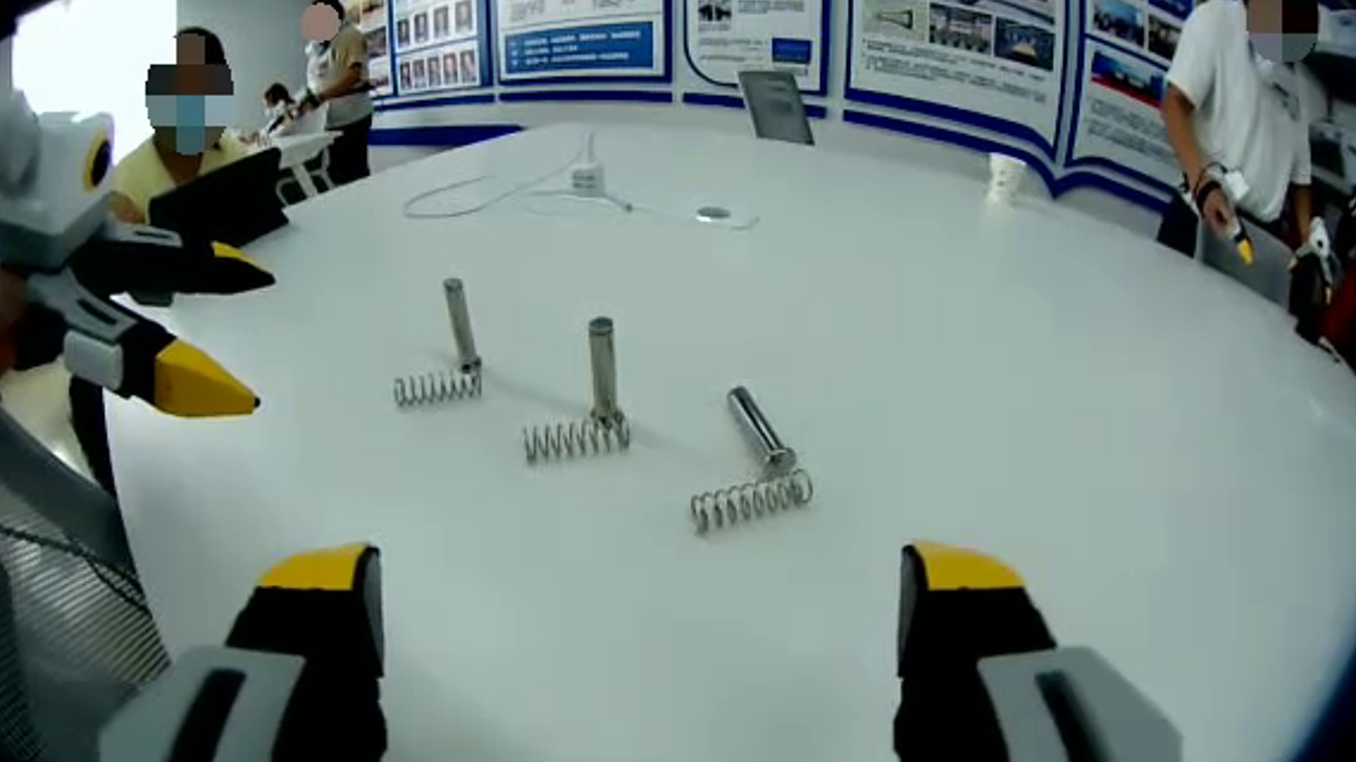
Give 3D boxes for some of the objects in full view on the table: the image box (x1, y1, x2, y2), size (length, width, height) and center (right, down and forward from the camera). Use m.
1. silver metal pin: [727, 386, 796, 479]; [0.056, 0.012, 0.015]; [0.039, 0.025, 0.245] m

